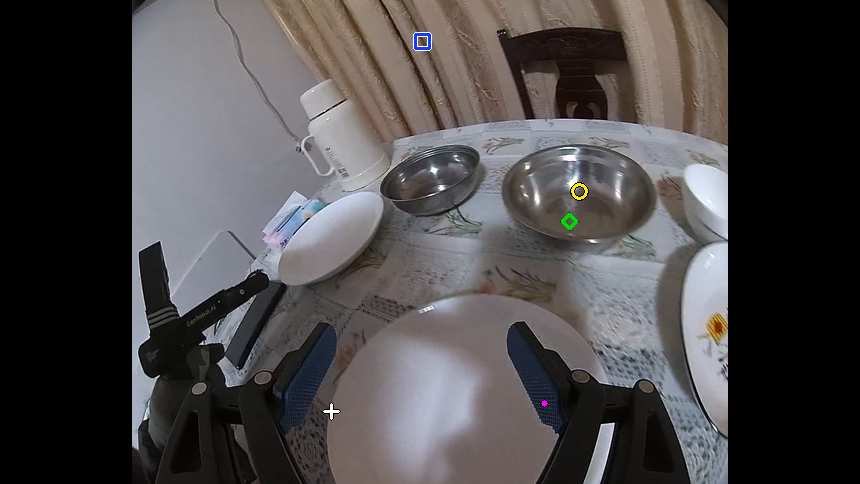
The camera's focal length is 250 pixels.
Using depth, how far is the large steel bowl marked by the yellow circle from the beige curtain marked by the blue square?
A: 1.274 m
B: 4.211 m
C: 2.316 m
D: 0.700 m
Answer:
D
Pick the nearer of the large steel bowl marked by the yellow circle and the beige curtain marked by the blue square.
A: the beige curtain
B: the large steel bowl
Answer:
B
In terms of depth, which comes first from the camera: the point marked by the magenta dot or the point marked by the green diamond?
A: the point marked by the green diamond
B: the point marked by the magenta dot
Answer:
B
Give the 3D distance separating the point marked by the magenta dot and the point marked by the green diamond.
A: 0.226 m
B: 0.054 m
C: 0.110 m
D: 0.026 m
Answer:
A
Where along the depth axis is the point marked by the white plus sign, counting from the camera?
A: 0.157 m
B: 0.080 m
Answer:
A
